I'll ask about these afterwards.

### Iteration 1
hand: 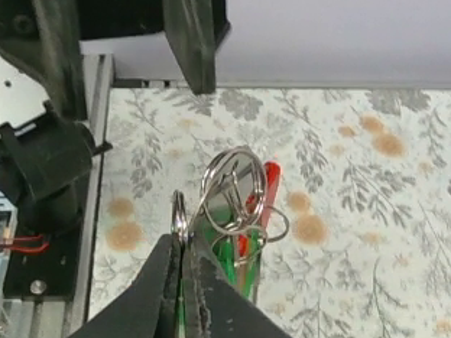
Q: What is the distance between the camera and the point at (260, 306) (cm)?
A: By my estimate, the point at (260, 306) is 55.9 cm from the camera.
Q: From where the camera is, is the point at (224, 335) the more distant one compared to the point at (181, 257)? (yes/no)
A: no
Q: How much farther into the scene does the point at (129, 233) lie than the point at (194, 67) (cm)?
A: The depth of the point at (129, 233) minus the depth of the point at (194, 67) comes out to 46.7 cm.

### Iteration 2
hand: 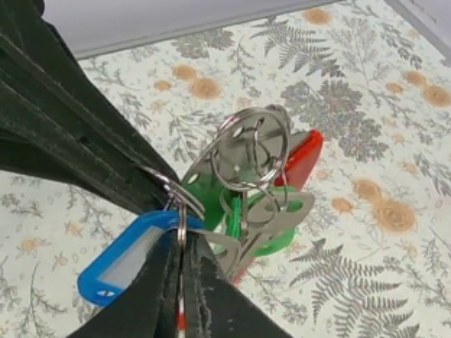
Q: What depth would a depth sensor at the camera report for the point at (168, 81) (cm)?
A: The estimated depth of the point at (168, 81) from the camera is 73.2 cm.
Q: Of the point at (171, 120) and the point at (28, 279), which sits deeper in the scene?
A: Checking the point at (171, 120) against the point at (28, 279), the farther from the camera turns out to be the point at (171, 120).
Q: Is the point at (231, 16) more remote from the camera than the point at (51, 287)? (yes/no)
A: yes

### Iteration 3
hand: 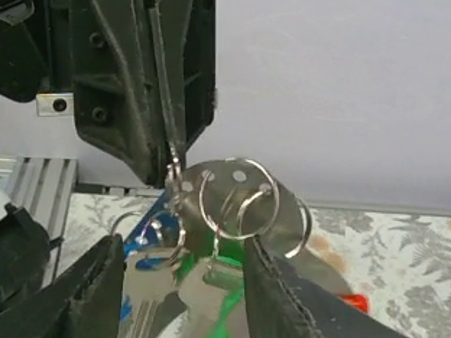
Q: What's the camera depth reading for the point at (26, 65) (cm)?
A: In this image, the depth of the point at (26, 65) is roughly 32.5 cm.
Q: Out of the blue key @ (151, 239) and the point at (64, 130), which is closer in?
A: Looking at the blue key @ (151, 239) and the point at (64, 130), what sits nearer the lens is the blue key @ (151, 239).
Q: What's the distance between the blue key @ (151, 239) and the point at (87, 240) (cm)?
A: As the crow flies, the blue key @ (151, 239) to the point at (87, 240) is 58.6 cm.
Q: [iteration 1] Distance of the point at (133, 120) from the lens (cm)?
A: The camera is separated from the point at (133, 120) by 73.0 cm.

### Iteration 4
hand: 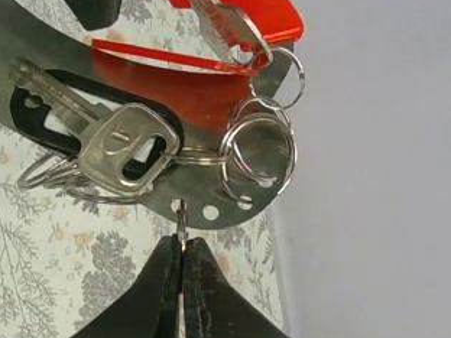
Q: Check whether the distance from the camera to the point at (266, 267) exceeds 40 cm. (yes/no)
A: yes

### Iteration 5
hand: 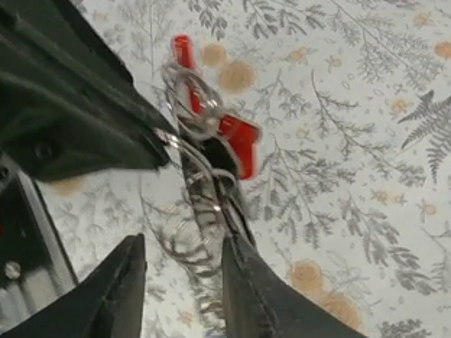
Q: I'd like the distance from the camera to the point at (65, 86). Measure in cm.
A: The point at (65, 86) is at a depth of 17.1 cm.
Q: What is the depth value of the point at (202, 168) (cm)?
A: The point at (202, 168) is at a depth of 17.7 cm.
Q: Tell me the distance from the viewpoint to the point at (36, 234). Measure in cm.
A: The point at (36, 234) sits 53.3 cm from the camera.
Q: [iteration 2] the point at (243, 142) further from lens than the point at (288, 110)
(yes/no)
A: no
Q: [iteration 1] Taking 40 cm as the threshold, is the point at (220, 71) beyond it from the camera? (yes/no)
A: yes
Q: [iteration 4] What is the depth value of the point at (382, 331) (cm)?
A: The distance from the camera to the point at (382, 331) is 73.0 cm.
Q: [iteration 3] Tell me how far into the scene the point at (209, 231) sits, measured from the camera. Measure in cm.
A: Seen from the camera, the point at (209, 231) lies at a depth of 16.2 cm.
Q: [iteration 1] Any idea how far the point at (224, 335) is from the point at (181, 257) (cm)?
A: Going straight from the point at (224, 335) to the point at (181, 257) covers 4.6 cm.
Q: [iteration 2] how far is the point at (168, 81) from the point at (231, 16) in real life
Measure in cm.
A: A string stretched from the point at (231, 16) to the point at (168, 81) would measure 22.0 cm.
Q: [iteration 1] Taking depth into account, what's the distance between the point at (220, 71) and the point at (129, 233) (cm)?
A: The 3D distance between the point at (220, 71) and the point at (129, 233) comes to 34.0 cm.
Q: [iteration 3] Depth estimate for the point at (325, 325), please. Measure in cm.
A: Looking through the camera, the point at (325, 325) is about 8.7 cm away.
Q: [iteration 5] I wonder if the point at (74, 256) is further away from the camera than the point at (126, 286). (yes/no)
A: yes
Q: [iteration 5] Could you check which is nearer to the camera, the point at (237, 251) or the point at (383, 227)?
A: Of the point at (383, 227) and the point at (237, 251), the one nearer the lens is the point at (237, 251).
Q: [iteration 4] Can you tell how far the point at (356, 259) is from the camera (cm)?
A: The point at (356, 259) has a depth from the camera of 75.2 cm.
